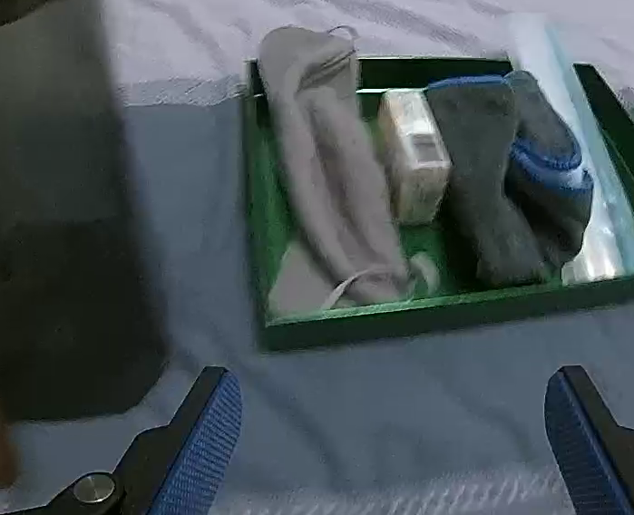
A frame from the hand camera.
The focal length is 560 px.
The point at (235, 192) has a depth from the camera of 35.4 centimetres.
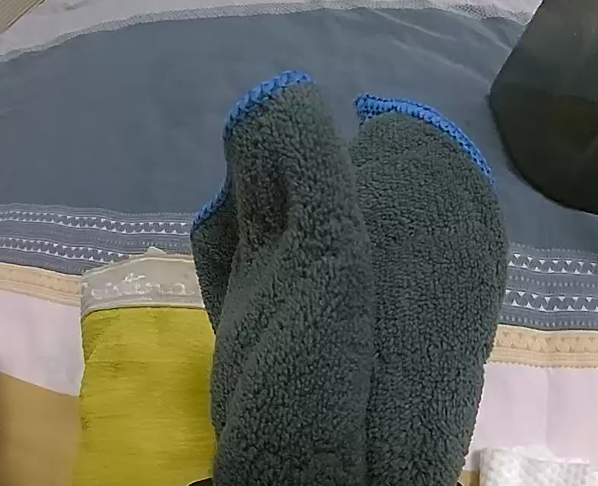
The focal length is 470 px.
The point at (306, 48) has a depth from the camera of 40.2 centimetres.
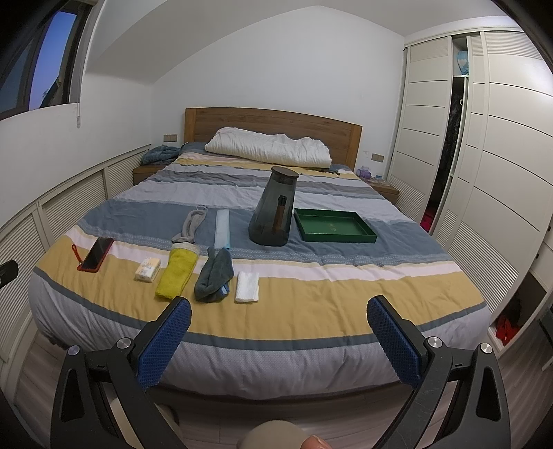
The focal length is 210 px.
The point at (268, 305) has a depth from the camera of 48.2 centimetres.
